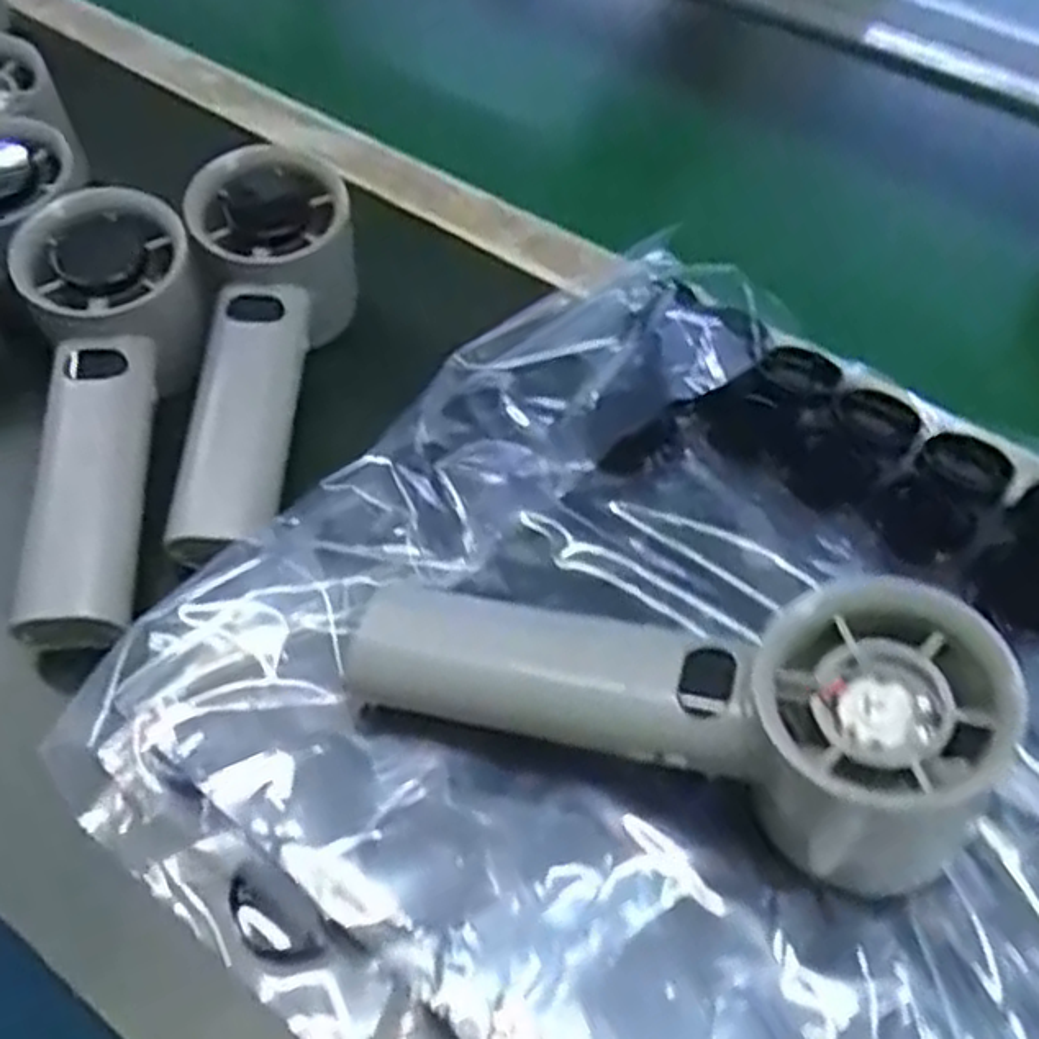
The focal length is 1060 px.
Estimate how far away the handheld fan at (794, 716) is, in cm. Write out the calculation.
Edge pixels: (380, 589), (977, 822)
True size ≈ 15.4 cm
Apparent size = √((977 - 380)² + (822 - 589)²) = 641 px
Distance = focal length × true size / apparent size = 1060 × 15.4 / 641 = 25.5 cm
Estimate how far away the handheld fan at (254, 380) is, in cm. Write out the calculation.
Edge pixels: (275, 144), (254, 534)
True size ≈ 14.1 cm
Apparent size = √((275 - 254)² + (534 - 144)²) = 391 px
Distance = focal length × true size / apparent size = 1060 × 14.1 / 391 = 38.2 cm
